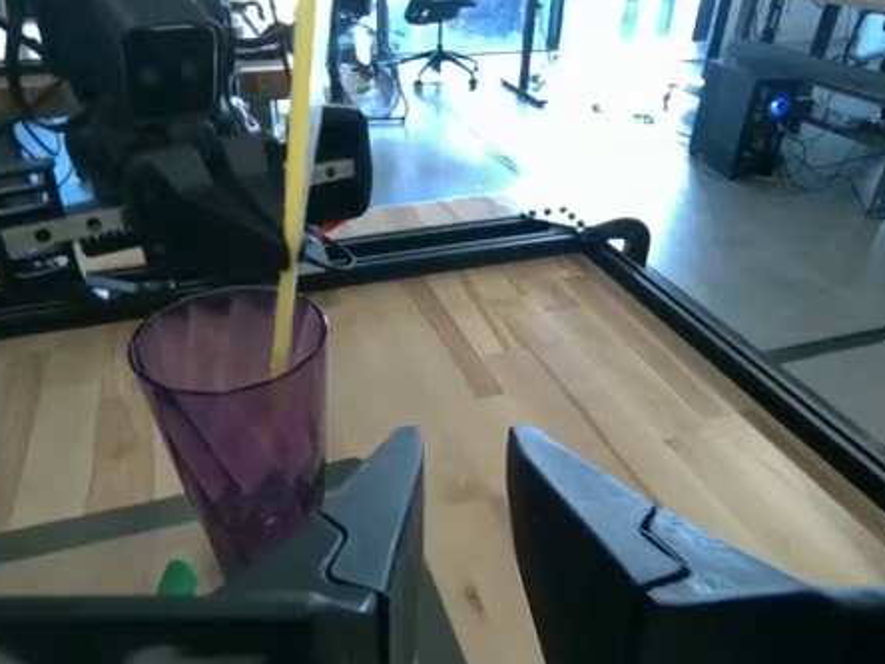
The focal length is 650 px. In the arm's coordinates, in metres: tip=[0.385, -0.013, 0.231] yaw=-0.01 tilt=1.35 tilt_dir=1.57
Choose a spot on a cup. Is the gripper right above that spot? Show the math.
Cup: pixel (238, 423)
Spot straight below the gripper: below the picture
Error right in the picture ≈ -0.092 m
Error up in the picture ≈ 0.134 m
Picture right, in the arm's axes = (cos(yaw), sin(yaw)) = (cos(-0.01), sin(-0.01)) = (1.000, -0.010)
Picture up, in the arm's axes = (-sin(yaw), cos(yaw)) = (0.010, 1.000)
Move = error right × picture right + error up × picture up = -0.092 × (1.000, -0.010) + 0.134 × (0.010, 1.000) = (-0.091, 0.135) m
Goal = tip + move = (0.385, -0.013) + (-0.091, 0.135) = (0.294, 0.122) m
Length of the move = √((-0.091)² + 0.135²) = 0.163 m
Lined up (within 0.02 m)? 0.163 ≥ 0.02, so no
